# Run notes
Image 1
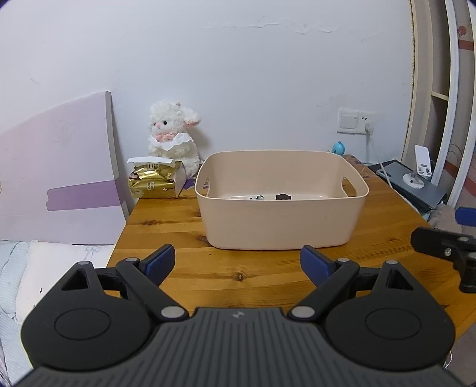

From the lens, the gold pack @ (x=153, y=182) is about 54.6 cm away.
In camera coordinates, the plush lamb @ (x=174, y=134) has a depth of 60.4 cm.
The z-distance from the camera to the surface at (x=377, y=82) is 66.4 cm.
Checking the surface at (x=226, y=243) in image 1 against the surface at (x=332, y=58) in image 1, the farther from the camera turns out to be the surface at (x=332, y=58) in image 1.
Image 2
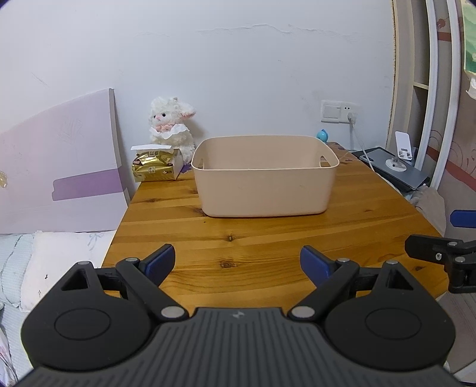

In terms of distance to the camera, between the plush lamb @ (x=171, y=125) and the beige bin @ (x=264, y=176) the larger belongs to the plush lamb.
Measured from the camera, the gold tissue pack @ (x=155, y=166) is 61.4 cm away.
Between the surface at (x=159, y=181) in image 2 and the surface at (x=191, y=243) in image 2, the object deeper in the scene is the surface at (x=159, y=181) in image 2.
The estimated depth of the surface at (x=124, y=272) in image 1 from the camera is 8.3 cm.
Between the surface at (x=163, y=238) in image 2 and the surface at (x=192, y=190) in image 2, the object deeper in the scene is the surface at (x=192, y=190) in image 2.
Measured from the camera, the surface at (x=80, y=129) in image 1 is 58.8 cm away.
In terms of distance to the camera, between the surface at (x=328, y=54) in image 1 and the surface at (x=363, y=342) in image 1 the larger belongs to the surface at (x=328, y=54) in image 1.
